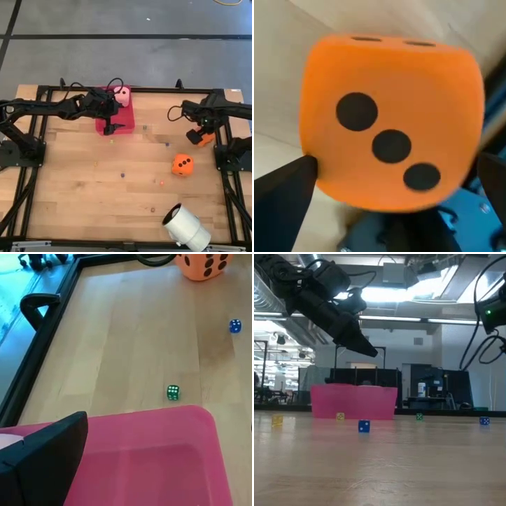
- which direction should the robot hand go, and how much, to face the pink tray at pixel 151,457 straight on
Reply in plain English.
- Needs 0.4cm to the left and 11.2cm down to point at the pink tray at pixel 151,457.
- Ignoring left-right and up-down, how far ahead of the fingers along the approach axis is the pink tray at pixel 151,457? Reply in plain English.
- The pink tray at pixel 151,457 is 11.5cm ahead.
